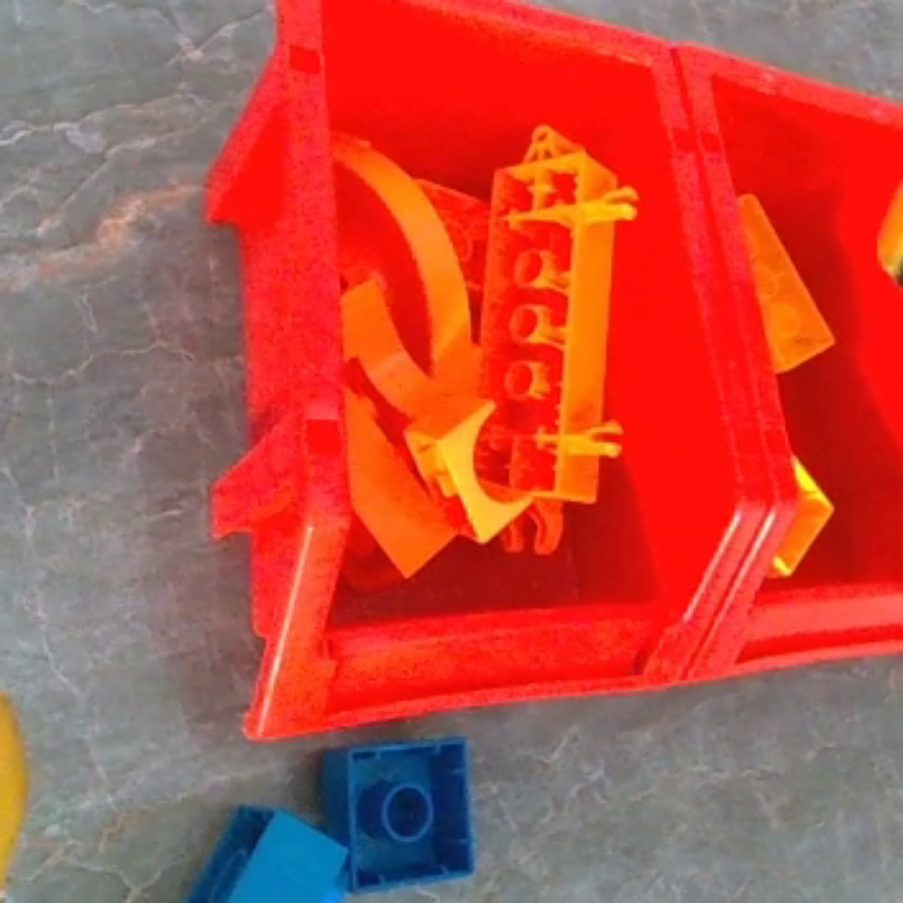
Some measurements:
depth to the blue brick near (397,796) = 25 centimetres
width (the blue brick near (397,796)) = 3 centimetres
